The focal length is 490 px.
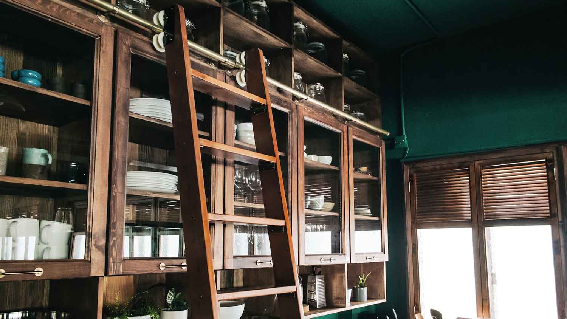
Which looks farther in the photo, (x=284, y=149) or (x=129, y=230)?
(x=284, y=149)

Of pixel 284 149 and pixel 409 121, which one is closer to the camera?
pixel 284 149

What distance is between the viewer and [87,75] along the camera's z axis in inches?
63.9

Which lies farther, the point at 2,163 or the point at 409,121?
the point at 409,121

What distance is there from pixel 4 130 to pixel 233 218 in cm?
75

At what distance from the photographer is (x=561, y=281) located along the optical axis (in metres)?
2.88

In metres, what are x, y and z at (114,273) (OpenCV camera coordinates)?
(-0.55, 0.37, 1.61)

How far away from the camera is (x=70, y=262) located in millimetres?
1502

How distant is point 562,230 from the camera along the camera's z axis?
2.90 meters

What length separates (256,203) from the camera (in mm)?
2160

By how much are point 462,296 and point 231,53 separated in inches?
87.1

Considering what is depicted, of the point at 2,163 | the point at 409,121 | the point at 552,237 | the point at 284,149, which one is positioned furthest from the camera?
the point at 409,121

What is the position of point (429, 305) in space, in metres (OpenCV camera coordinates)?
(1.02, 1.02, 3.40)

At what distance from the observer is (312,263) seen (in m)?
2.59

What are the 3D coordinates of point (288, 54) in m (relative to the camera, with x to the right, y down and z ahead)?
(0.03, -0.58, 2.70)

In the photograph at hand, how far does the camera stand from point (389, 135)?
3648 mm

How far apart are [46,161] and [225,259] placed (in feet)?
2.70

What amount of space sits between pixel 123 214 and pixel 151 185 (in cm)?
17

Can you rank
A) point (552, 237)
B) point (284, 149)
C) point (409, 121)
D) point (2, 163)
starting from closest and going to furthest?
point (2, 163) < point (284, 149) < point (552, 237) < point (409, 121)

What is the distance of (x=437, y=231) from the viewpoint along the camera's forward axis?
134 inches

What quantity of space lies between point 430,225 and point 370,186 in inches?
21.9

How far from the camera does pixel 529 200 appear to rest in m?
3.03

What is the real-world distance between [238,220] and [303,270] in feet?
5.01
